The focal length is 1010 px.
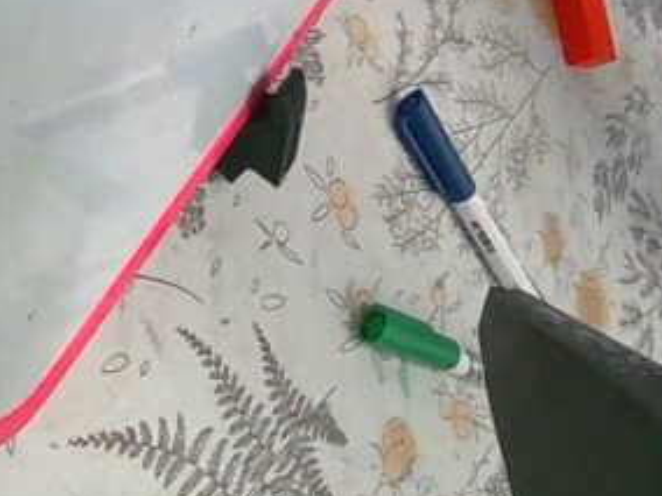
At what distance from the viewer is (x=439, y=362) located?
0.330 metres

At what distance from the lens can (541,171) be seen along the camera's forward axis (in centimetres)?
42.4

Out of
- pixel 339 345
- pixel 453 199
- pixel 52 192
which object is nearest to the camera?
pixel 52 192

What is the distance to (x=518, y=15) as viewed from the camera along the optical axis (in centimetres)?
43.1

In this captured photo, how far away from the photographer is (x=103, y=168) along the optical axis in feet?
0.557

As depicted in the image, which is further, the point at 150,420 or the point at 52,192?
the point at 150,420

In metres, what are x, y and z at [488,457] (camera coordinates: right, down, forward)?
(0.052, 0.071, 0.358)

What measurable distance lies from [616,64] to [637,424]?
0.430 m

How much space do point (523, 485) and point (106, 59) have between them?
0.279 ft

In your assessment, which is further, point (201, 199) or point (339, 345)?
point (339, 345)

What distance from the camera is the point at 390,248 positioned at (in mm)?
332

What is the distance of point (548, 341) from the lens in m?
0.125

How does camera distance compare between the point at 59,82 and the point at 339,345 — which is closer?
the point at 59,82

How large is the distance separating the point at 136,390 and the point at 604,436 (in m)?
0.153

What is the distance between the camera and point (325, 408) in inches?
11.61

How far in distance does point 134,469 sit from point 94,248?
7.6 centimetres

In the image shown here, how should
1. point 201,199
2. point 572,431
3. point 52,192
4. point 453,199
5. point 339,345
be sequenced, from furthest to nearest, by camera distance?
1. point 453,199
2. point 339,345
3. point 201,199
4. point 52,192
5. point 572,431

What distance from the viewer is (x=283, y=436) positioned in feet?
0.919

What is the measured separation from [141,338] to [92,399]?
0.021 meters

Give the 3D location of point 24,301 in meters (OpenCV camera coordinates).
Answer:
(-0.050, 0.009, 0.159)

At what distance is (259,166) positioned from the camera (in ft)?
0.877

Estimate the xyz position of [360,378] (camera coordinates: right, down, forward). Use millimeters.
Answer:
(8, 39, 310)

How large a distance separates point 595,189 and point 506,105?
0.075 m
